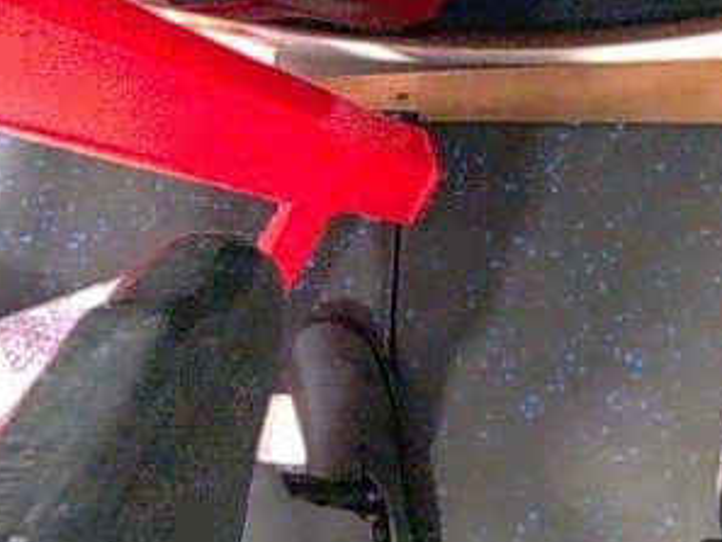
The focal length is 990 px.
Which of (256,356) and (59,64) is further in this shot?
(59,64)

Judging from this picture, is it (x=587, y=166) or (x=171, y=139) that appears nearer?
(x=171, y=139)

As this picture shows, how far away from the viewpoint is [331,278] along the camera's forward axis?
68.8 centimetres

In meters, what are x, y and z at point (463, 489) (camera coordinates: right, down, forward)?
(0.069, 0.144, 0.647)

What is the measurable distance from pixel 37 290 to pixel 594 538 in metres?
0.450

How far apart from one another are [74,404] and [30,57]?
1.157 ft

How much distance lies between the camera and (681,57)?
65.5 centimetres

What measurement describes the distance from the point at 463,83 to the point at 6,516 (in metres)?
0.685

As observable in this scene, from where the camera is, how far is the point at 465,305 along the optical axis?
650mm

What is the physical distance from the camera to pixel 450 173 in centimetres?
65.9

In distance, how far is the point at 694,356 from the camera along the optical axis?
1.962 ft

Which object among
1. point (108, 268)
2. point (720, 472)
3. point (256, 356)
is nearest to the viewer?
point (256, 356)

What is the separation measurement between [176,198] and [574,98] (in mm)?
298

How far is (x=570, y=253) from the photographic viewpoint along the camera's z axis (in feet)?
2.057

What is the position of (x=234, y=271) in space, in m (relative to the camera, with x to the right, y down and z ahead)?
(-0.011, 0.000, 0.087)

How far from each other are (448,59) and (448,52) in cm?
2.7

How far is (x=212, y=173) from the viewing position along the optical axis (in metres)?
0.504

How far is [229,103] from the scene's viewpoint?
48.8 cm

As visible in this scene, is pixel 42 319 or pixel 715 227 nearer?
pixel 715 227

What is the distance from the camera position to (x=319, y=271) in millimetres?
693

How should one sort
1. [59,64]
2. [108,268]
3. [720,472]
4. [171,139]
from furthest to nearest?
[108,268]
[720,472]
[171,139]
[59,64]

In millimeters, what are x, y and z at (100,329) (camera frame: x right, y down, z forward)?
(-19, 4, 75)

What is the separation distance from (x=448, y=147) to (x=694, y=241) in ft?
0.571
